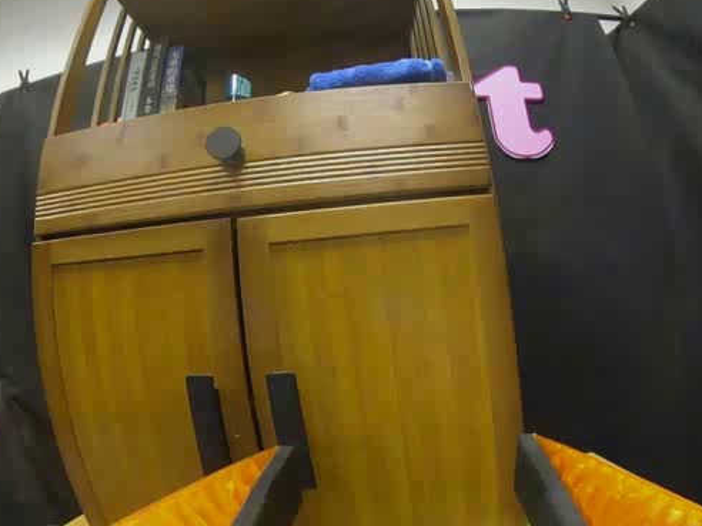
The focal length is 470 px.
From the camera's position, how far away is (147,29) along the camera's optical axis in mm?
782

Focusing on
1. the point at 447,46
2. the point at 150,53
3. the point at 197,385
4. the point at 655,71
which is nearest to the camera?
the point at 197,385

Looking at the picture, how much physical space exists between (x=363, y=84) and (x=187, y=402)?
1.627ft

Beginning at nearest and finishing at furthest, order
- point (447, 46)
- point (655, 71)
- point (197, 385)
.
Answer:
point (197, 385) → point (447, 46) → point (655, 71)

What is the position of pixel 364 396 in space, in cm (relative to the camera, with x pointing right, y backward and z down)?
(1.3, -46.9, 16.3)

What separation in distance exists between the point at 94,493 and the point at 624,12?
1.832m

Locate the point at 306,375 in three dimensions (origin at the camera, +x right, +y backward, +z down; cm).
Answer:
(-4.9, -47.4, 13.7)

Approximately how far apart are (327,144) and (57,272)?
1.240ft

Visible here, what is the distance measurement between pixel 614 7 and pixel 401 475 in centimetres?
155.9

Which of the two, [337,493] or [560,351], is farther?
[560,351]

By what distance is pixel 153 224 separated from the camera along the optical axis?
0.501m

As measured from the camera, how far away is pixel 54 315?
481 millimetres

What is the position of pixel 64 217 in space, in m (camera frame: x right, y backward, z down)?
(-0.361, -0.489, -0.061)

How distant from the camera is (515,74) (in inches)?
41.16

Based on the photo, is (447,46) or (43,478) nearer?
(447,46)

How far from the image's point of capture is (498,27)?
109.7 cm

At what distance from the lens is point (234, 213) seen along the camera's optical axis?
19.73 inches

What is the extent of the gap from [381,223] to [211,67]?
0.690 metres

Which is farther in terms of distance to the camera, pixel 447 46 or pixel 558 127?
pixel 558 127

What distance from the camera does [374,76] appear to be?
556mm

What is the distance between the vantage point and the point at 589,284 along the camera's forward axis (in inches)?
38.27

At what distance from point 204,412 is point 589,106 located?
117.9cm

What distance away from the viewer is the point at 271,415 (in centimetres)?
47.2
